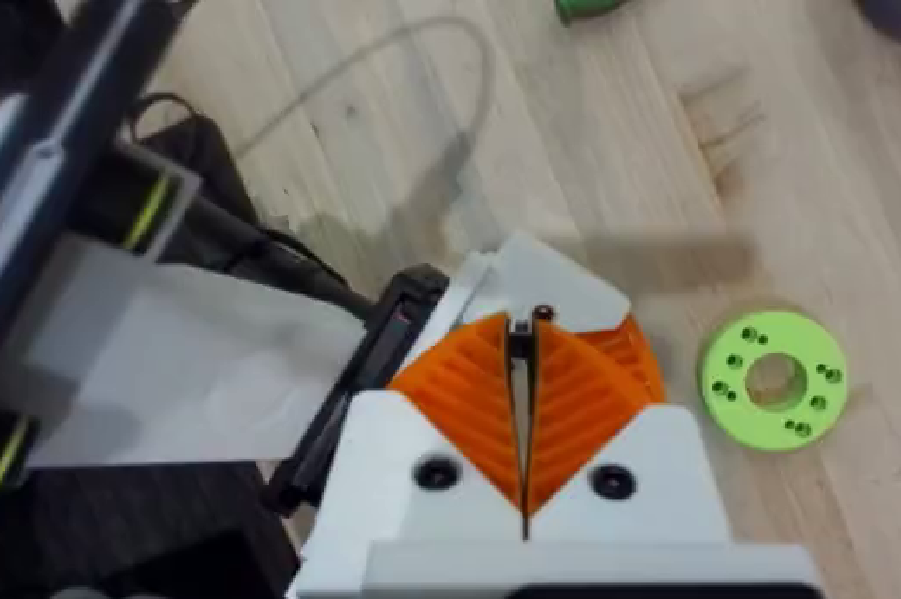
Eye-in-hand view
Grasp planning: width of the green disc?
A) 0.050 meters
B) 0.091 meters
B)

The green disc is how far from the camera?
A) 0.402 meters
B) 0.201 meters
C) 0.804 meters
A)

